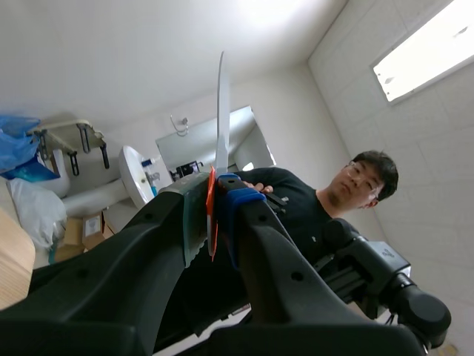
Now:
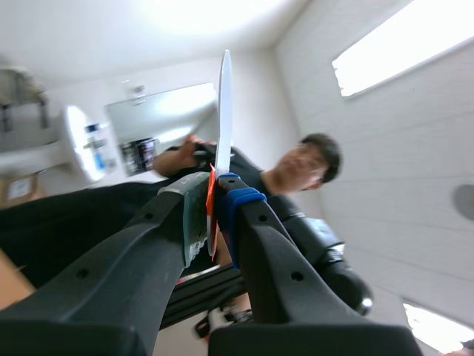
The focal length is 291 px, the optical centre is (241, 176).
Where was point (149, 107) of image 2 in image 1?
[193, 135]
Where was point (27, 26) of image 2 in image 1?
[88, 84]
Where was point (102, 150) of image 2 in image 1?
[155, 183]
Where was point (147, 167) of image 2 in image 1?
hidden
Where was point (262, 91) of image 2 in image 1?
[301, 105]
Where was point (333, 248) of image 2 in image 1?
[401, 272]
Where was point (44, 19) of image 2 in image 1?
[100, 76]
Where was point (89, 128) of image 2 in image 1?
[142, 164]
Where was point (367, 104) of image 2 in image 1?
[415, 107]
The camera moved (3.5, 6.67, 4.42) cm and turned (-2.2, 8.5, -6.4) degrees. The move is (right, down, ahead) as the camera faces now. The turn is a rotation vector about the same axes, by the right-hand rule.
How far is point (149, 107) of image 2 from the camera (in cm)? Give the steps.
In image 1: (193, 135)
Lens distortion: small
Without the rotation = (193, 135) rotated by (2.2, -8.5, 6.4) degrees = (153, 114)
Disparity in y = 114 - 107 = 7 px, too small to triangulate
Estimated depth: about 250.3 cm
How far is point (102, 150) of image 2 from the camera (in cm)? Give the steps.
In image 1: (155, 183)
Lens distortion: small
Without the rotation = (155, 183) rotated by (2.2, -8.5, 6.4) degrees = (106, 159)
Disparity in y = 159 - 150 = 9 px, too small to triangulate
Estimated depth: about 231.5 cm
